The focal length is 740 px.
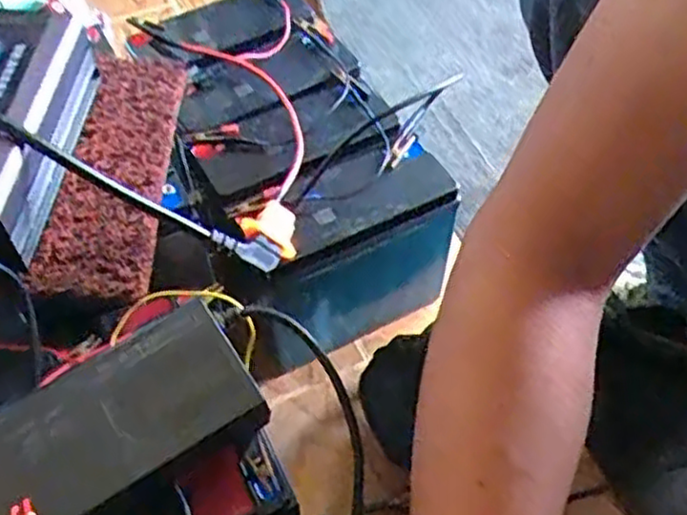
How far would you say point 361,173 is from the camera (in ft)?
1.930

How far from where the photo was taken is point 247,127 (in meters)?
0.622

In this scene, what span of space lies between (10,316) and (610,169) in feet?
1.185

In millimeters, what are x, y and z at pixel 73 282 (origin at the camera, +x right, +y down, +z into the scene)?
(-170, 16, 467)

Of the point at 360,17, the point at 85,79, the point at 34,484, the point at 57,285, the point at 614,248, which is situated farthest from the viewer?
the point at 360,17

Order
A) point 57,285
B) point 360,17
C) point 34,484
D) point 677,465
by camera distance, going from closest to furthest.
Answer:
1. point 34,484
2. point 57,285
3. point 677,465
4. point 360,17

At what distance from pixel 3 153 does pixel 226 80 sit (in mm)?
253

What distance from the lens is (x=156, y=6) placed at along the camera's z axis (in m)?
1.002

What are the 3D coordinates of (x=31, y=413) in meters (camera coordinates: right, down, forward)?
(-0.165, 0.083, 0.393)

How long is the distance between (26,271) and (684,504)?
20.41 inches

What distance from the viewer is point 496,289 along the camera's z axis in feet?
1.126

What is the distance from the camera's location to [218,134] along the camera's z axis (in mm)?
614

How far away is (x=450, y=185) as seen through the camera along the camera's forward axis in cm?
59.8

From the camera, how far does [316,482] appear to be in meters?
0.622

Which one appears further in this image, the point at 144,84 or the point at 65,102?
the point at 144,84

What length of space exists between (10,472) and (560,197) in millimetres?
305

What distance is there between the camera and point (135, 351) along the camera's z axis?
1.341 ft

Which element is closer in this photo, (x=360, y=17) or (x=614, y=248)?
(x=614, y=248)

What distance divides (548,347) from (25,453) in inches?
10.58

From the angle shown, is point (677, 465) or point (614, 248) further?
point (677, 465)

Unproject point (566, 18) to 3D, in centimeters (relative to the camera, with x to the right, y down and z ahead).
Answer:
(11.3, -12.1, 37.8)

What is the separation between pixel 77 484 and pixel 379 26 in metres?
0.718

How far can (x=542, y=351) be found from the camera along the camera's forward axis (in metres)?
0.332
